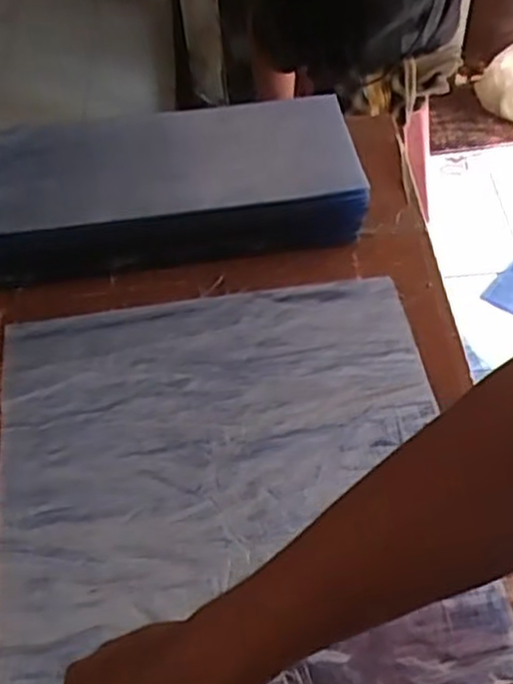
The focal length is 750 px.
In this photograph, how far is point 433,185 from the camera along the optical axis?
7.292 ft

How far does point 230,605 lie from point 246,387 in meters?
0.276

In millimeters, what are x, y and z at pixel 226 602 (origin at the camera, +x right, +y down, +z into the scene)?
(-16, 142, 402)

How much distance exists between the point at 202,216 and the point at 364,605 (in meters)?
0.438

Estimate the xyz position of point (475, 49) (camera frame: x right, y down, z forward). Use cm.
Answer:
(67.4, -89.9, 234.8)

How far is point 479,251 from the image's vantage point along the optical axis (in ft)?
6.904

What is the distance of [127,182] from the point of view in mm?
727

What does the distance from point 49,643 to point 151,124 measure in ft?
1.714

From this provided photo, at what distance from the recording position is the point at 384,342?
692mm

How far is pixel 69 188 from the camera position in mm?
721

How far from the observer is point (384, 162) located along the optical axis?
2.756 feet

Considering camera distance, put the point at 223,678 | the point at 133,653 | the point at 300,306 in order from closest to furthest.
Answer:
the point at 223,678 → the point at 133,653 → the point at 300,306

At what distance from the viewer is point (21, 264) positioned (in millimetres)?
725

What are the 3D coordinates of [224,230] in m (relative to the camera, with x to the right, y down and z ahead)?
(-0.031, -0.109, 0.740)

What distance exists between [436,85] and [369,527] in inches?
56.01

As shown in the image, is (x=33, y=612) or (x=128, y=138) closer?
(x=33, y=612)

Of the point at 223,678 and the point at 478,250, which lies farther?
the point at 478,250

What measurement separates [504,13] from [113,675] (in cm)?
247.1

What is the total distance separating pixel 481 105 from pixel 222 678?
2327 millimetres

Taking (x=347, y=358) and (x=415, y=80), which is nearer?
(x=347, y=358)

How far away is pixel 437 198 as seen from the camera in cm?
222.1

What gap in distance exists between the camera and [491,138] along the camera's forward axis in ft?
7.774

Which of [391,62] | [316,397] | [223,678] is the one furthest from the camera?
[391,62]
